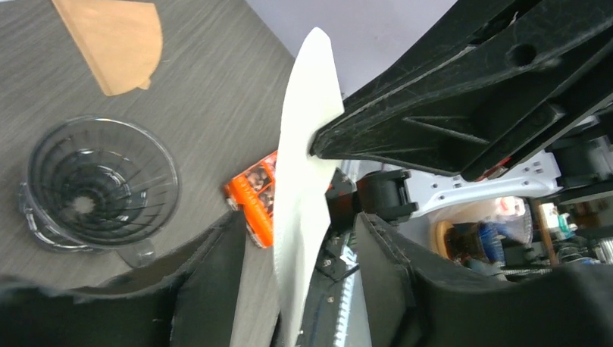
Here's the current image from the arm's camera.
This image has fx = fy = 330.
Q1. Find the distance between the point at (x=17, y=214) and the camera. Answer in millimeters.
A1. approx. 263mm

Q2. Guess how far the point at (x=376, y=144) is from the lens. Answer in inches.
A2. approx. 5in

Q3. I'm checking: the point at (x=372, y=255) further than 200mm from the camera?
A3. no

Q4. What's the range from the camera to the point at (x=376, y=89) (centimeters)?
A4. approx. 13cm

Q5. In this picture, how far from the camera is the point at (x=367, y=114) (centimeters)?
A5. approx. 13cm

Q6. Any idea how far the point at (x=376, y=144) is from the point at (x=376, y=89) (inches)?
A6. approx. 1in

